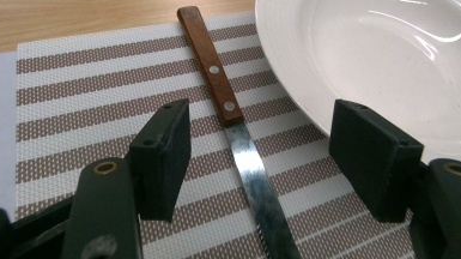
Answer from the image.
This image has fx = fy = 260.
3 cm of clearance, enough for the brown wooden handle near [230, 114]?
yes
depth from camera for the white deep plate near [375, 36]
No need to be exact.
20 cm
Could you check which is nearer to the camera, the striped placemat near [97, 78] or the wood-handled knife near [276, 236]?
the wood-handled knife
